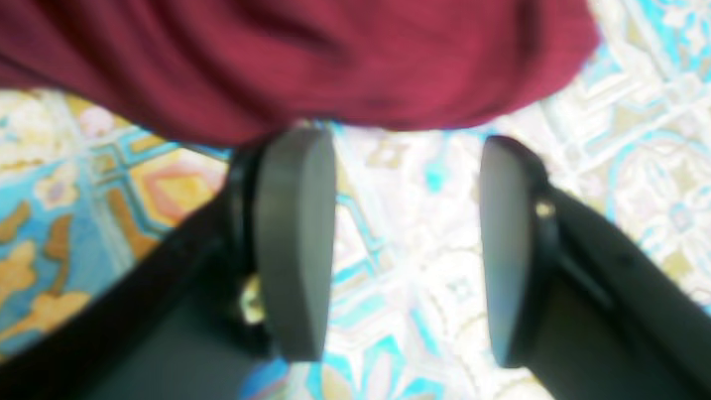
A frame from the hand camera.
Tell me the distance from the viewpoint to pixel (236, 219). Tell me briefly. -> From the lens, pixel (236, 219) is about 9.0 cm away.
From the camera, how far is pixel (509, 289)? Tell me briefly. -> The range from the camera to pixel (509, 289) is 9.4 cm.
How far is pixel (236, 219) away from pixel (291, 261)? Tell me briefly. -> Pixel (291, 261) lies at a distance from pixel (236, 219) of about 1.1 cm.
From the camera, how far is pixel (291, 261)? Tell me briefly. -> Pixel (291, 261) sits 9.0 cm from the camera.
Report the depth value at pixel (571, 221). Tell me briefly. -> In this image, the depth of pixel (571, 221) is roughly 8.4 cm.
